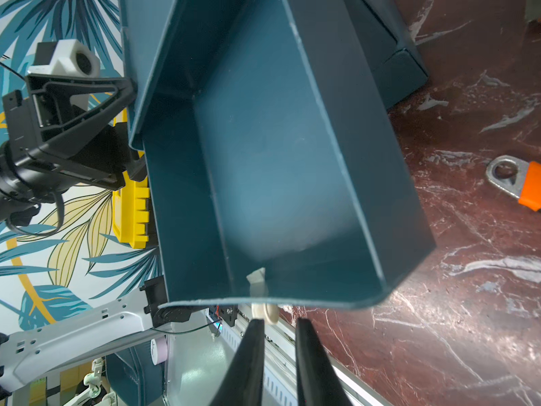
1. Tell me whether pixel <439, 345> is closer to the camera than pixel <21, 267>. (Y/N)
Y
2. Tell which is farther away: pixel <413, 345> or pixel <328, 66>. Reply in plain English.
Pixel <413, 345>, it's more distant.
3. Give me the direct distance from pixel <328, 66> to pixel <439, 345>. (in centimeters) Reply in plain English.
Looks like 26.7 cm.
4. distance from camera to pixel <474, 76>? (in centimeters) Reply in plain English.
It's roughly 19.5 cm from the lens.
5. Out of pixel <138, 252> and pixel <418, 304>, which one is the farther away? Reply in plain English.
The farther one is pixel <138, 252>.
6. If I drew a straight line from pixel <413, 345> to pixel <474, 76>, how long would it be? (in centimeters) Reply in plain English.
About 25.0 cm, straight-line.
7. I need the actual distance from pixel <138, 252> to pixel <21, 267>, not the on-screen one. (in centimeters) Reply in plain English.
Just about 24.9 cm.
